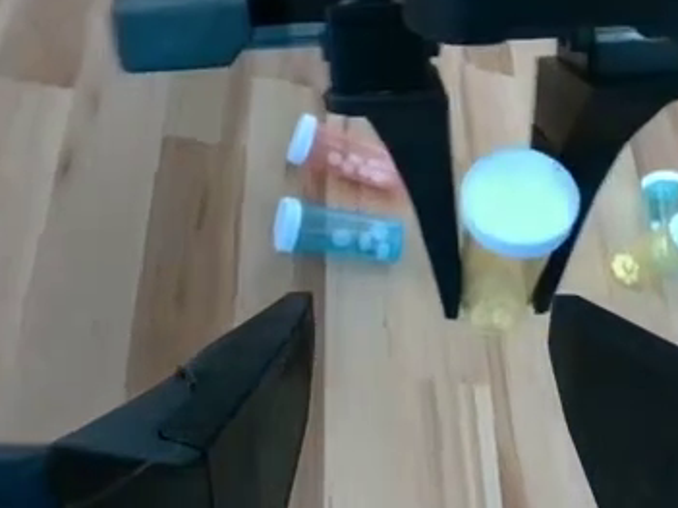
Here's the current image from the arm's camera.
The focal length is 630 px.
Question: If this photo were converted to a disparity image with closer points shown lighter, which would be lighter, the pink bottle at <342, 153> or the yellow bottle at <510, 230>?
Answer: the yellow bottle

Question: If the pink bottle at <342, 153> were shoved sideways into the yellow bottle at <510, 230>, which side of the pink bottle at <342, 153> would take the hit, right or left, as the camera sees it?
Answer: right

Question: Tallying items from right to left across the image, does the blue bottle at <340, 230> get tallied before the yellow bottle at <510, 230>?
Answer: no

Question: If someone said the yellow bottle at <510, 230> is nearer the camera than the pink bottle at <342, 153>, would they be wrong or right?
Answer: right

